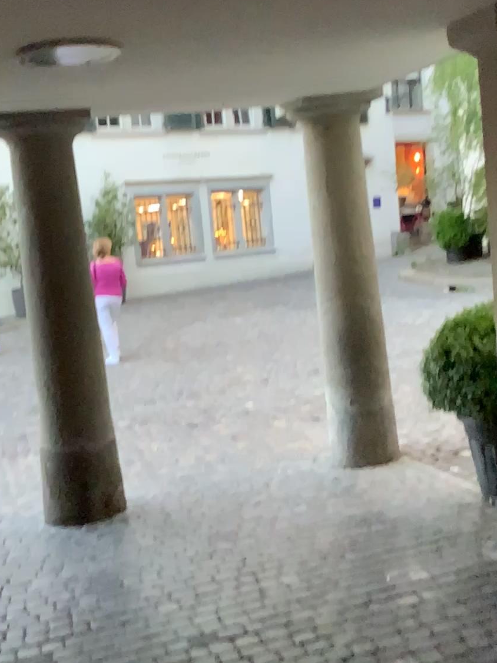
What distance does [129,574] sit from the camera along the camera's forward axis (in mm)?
4186

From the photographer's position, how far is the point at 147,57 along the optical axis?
3669mm

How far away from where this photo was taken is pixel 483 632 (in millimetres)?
3175

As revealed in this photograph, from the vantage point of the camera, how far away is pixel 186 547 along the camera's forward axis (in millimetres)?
4475

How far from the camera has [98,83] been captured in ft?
13.5

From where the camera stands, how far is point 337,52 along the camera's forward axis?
406 cm

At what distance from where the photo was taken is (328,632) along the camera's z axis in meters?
3.32

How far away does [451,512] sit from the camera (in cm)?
453

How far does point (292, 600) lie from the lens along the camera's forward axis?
12.0ft
